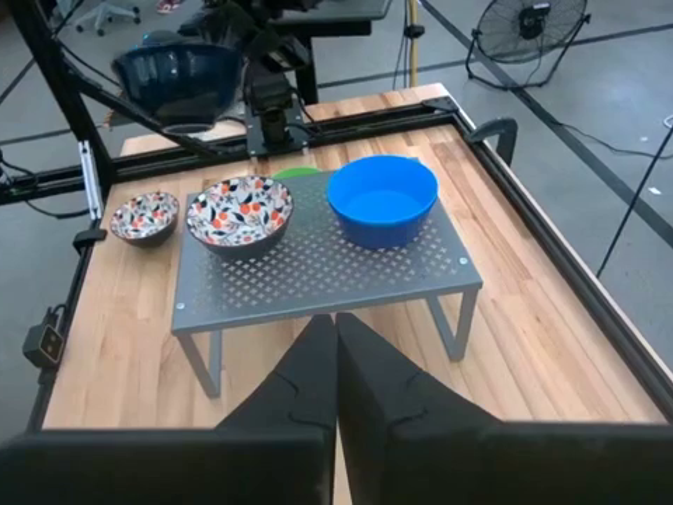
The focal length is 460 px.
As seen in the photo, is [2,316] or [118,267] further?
[2,316]

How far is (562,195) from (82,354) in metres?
2.013

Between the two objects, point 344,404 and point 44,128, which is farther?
point 44,128

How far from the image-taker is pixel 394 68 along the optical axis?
2951 mm

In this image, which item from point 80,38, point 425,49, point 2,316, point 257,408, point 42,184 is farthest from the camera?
point 80,38

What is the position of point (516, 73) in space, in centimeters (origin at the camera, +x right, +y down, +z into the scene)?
(108.3, -108.7, 287.8)

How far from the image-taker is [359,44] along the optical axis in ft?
10.700

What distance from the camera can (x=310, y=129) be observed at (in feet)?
3.172

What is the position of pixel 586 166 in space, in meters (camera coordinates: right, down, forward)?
(1.138, -0.396, 2.201)

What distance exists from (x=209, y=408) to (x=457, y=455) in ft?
1.828

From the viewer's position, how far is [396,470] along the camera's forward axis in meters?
0.063

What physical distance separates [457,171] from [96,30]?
4.167m

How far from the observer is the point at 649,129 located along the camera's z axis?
7.793 ft

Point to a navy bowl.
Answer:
[180,77]

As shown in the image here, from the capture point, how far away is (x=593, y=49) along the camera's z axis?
3.033 metres

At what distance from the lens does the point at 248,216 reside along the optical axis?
20.81 inches

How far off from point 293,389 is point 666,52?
3677mm

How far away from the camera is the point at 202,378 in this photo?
1.714ft
